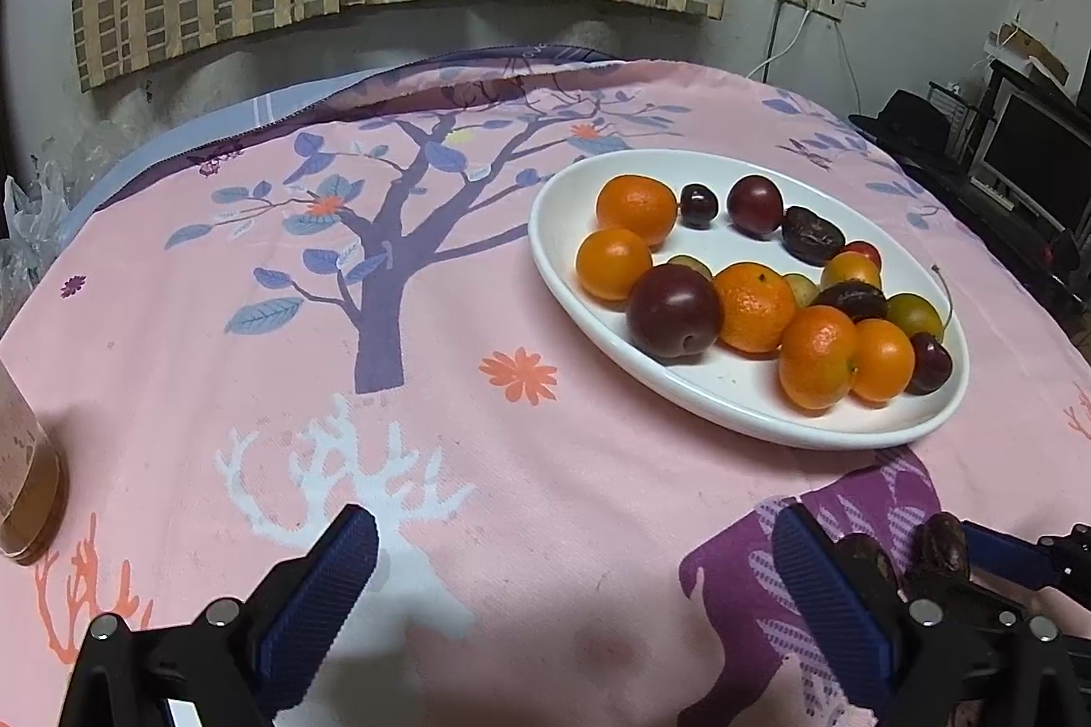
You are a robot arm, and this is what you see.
Q1. Is the dark fruit seen at column 675, row 306 too wide to fit in a gripper that opens to 1.7 centimetres?
A1. yes

Q2. Express, in the camera's frame, the shift needed to bring the white plate seen at column 564, row 209 to the location of the dark fruit seen at column 675, row 306: left/right, up/down, forward/back. Give it in cm.
A2. right by 4.5 centimetres, down by 6.5 centimetres and back by 7.2 centimetres

